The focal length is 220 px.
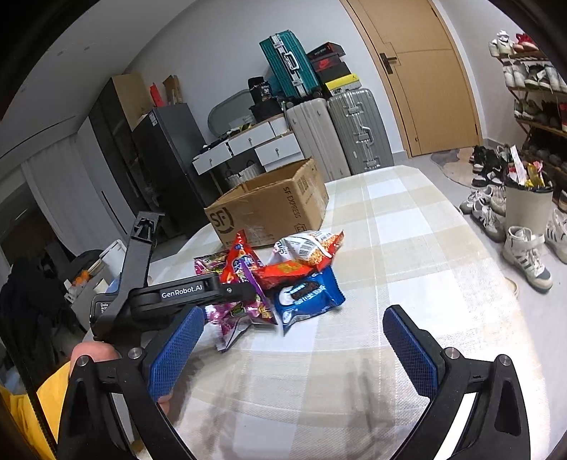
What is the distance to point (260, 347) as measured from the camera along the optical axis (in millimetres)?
230

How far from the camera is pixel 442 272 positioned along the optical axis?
0.209 m

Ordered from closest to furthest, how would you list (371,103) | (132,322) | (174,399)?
(132,322) → (174,399) → (371,103)

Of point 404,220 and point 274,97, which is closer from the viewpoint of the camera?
point 404,220

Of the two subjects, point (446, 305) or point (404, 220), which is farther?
point (404, 220)

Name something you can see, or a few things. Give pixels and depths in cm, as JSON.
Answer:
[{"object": "blue cookie pack", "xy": [308, 298], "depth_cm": 23.3}, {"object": "purple bag", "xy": [244, 312], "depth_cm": 24.8}]

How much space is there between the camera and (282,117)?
5.424 feet

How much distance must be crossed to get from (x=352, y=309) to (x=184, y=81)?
2.913m

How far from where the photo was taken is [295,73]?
4.807ft

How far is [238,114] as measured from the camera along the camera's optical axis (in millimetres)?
2051

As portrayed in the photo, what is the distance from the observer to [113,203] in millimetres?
2717

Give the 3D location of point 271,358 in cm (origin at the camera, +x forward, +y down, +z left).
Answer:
(21.1, 14.0, 1.4)

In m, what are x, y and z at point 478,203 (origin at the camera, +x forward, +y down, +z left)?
(0.798, -0.163, -1.011)

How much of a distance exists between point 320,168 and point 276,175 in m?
1.377

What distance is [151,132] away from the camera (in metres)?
1.905

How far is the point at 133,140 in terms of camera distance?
2.035m

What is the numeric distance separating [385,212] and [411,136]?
2.086m

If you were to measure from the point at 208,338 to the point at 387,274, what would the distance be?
26.0 cm
